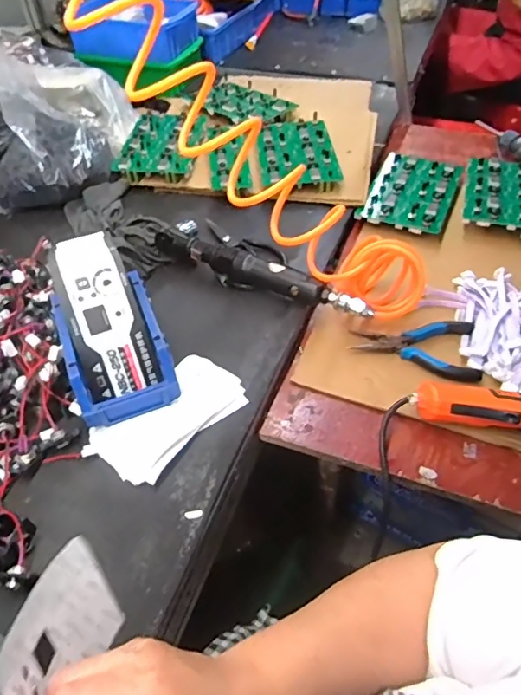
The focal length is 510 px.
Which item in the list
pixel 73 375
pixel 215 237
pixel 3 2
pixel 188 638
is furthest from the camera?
pixel 3 2

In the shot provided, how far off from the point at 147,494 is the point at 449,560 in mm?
273

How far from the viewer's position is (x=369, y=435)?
1.858ft

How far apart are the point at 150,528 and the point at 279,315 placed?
302mm

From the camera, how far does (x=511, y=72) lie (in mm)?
1877

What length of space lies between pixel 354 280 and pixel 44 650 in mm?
488

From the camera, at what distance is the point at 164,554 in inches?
17.60

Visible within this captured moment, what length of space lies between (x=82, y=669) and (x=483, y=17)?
8.603ft

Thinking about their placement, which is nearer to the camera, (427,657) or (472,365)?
(427,657)

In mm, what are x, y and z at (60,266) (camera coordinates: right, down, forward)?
(-216, -87, 548)

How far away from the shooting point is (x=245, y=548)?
108.5cm

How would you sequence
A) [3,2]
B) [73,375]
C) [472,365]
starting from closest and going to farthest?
[73,375], [472,365], [3,2]

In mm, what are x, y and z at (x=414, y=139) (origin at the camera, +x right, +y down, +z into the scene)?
(317, -430, 1051)

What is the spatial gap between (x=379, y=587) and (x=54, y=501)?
0.310 m

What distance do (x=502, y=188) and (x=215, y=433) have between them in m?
0.653

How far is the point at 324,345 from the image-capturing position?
24.99 inches

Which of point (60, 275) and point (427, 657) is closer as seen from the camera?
point (427, 657)

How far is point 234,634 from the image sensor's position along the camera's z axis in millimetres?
524

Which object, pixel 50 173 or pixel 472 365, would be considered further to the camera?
pixel 50 173

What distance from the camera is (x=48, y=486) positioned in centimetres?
49.4

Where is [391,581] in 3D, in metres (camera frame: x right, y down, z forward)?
(0.091, 0.163, 0.355)

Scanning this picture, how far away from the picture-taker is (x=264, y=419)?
1.873ft

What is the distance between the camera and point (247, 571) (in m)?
1.078
